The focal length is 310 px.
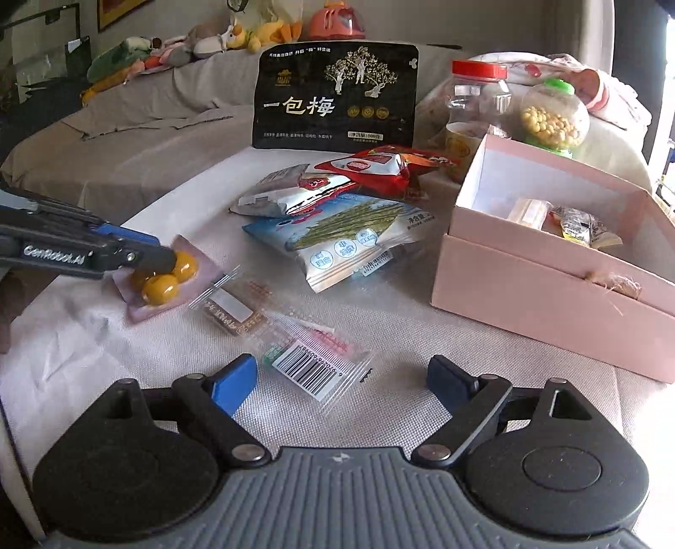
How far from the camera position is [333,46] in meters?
0.343

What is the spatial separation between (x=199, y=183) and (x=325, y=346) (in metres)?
0.295

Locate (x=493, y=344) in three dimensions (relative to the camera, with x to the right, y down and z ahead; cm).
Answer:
(8.7, 3.4, 16.4)

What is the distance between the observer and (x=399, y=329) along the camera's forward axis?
17.6 centimetres

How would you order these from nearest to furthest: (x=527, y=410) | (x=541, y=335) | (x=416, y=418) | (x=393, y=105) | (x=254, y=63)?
(x=527, y=410) < (x=416, y=418) < (x=541, y=335) < (x=393, y=105) < (x=254, y=63)

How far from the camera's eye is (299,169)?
276mm

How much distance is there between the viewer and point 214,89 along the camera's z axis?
3.416 feet

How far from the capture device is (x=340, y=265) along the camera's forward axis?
0.522 ft

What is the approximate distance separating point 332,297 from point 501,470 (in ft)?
0.516

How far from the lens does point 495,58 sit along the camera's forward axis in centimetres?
38.1

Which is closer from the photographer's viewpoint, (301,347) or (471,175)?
(301,347)

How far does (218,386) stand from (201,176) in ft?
1.170

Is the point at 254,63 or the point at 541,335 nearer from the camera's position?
the point at 541,335

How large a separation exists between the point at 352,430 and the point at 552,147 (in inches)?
13.60

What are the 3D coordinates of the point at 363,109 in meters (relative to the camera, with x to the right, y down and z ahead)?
(0.029, -0.232, 0.369)

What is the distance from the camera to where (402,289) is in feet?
0.662

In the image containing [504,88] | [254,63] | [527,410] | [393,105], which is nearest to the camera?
[527,410]

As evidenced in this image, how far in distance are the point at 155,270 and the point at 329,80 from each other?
1.135ft

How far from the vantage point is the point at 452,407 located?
0.107 m

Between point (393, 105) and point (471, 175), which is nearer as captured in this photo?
point (471, 175)

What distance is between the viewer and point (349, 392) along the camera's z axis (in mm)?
147

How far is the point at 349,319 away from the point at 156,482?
0.148 metres

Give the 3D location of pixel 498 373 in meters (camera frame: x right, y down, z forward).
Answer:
(0.085, 0.047, 0.150)
